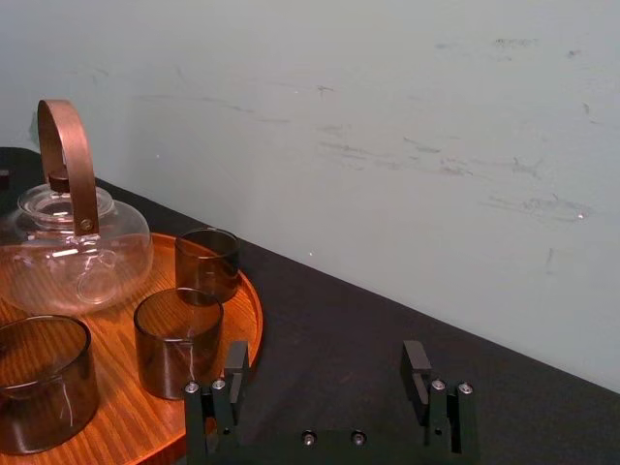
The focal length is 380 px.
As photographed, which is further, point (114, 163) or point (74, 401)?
point (114, 163)

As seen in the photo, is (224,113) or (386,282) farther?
(224,113)

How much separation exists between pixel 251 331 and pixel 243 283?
0.069 meters

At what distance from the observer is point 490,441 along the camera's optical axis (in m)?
0.295

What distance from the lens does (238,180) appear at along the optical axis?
0.534 metres

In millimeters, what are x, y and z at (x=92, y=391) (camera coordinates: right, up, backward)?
(-151, -105, -259)

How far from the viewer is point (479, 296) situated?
414 millimetres

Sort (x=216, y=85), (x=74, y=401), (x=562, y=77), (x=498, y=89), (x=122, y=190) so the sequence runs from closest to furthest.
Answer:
(x=74, y=401), (x=562, y=77), (x=498, y=89), (x=216, y=85), (x=122, y=190)

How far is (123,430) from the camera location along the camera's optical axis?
0.258 m

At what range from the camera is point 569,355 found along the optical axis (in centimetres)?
38.5

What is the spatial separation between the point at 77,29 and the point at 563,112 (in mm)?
704

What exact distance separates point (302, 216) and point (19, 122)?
69.3cm

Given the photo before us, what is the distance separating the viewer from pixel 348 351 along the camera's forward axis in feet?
1.199

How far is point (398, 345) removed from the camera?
1.258 ft

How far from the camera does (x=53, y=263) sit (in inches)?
12.73

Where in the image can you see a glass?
[179,339]

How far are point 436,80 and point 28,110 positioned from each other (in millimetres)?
794

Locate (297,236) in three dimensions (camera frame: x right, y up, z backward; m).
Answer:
(-0.019, 0.002, -0.512)
